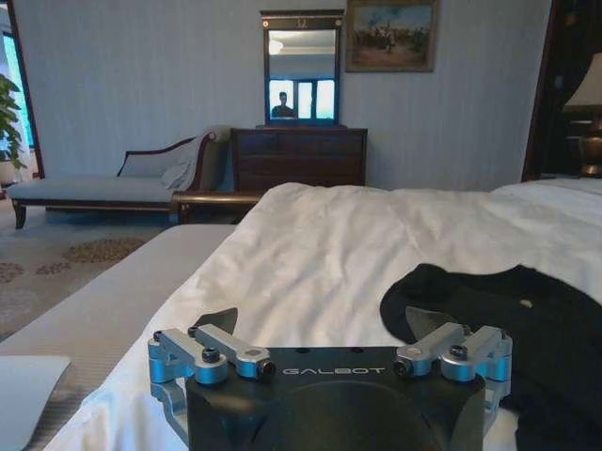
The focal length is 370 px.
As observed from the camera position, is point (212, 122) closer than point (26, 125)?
Yes

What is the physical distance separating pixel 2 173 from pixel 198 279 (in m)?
5.268

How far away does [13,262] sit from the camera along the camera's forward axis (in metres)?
2.481

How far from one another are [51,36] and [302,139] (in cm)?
258.7

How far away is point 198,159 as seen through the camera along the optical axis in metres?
2.954

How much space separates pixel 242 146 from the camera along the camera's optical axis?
315.6cm

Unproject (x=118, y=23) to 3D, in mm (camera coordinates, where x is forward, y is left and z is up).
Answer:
(3364, 1680, 1899)

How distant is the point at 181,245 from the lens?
144.2 cm

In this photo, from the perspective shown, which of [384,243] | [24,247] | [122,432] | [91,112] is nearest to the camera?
[122,432]

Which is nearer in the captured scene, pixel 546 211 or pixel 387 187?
pixel 546 211

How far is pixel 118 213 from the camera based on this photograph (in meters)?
3.736

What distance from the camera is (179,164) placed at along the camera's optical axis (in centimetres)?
314.8

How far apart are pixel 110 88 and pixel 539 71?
12.902 ft

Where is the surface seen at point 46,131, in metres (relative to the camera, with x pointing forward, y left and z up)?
(3.683, 2.565, 0.994)

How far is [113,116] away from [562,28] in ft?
13.357

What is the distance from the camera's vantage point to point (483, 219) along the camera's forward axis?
3.769 ft

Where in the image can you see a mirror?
[302, 65]

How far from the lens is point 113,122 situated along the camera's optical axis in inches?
142.49
